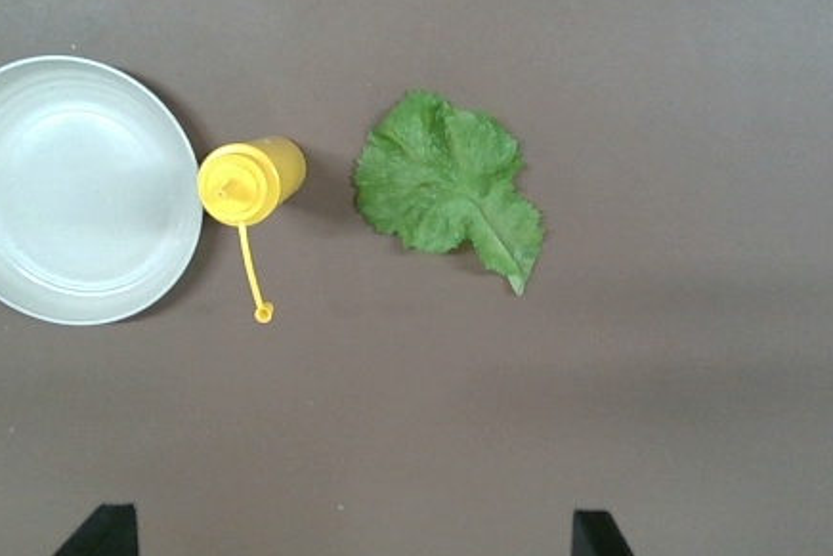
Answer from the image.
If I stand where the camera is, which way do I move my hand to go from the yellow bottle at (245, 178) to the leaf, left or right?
right
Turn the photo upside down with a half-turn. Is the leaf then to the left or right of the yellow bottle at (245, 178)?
left
